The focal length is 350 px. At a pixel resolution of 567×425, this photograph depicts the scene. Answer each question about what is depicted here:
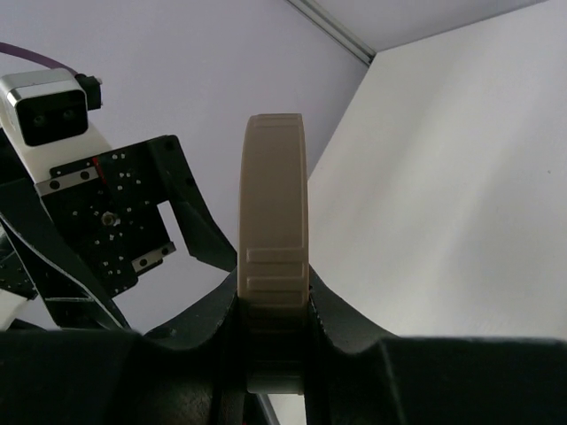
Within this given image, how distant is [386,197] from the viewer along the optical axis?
21.62 inches

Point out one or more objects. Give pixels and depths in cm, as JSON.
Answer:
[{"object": "round beige lid", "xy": [275, 204], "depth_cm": 10.0}]

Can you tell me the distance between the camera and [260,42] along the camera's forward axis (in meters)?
0.77

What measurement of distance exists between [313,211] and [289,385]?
640 millimetres

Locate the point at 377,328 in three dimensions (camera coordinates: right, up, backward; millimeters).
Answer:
(21, -25, -76)

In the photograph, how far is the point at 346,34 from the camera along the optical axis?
2.653ft

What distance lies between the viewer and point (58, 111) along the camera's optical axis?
0.740ft

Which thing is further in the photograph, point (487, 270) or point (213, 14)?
point (213, 14)

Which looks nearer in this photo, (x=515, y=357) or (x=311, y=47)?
(x=515, y=357)

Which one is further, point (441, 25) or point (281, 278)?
point (441, 25)

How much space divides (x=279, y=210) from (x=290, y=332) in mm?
34

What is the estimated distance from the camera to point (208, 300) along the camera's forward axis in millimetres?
96

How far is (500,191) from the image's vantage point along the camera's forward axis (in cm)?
38.6

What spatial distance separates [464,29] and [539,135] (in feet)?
0.95

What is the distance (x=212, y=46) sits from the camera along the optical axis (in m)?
0.74

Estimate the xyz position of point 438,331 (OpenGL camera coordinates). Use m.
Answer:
(0.169, -0.127, -0.376)

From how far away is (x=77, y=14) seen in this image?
2.125ft

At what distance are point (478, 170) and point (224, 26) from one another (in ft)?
1.95
